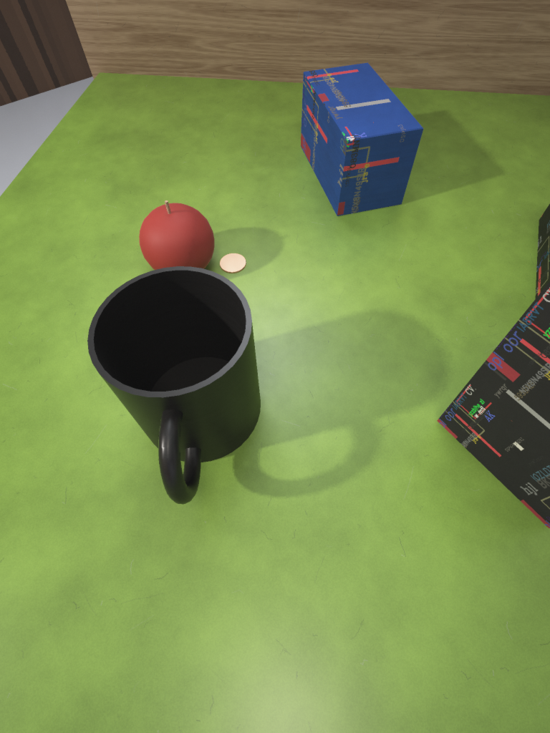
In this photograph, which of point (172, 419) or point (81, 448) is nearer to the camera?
point (172, 419)

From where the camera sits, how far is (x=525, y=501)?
241 millimetres

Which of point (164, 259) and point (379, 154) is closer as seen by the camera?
point (164, 259)

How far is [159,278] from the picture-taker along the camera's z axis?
225 millimetres

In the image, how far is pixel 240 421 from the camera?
240 millimetres

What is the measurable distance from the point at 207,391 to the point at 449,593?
174mm

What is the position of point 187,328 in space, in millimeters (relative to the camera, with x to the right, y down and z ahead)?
(-59, -25, 269)

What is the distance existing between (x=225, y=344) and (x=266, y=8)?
1.472 ft

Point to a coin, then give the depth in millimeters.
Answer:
[233,263], 353 millimeters

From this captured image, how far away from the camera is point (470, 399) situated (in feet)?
0.76

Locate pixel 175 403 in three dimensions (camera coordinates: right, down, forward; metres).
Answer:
(-0.047, 0.017, 0.188)

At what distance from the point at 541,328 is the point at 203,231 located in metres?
0.24

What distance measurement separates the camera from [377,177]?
36.1cm

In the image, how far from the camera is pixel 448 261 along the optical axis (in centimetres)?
35.3

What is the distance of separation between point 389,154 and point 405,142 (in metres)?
0.01

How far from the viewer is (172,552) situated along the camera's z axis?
23.4cm

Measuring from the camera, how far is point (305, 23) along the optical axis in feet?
1.56

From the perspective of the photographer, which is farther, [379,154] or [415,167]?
[415,167]
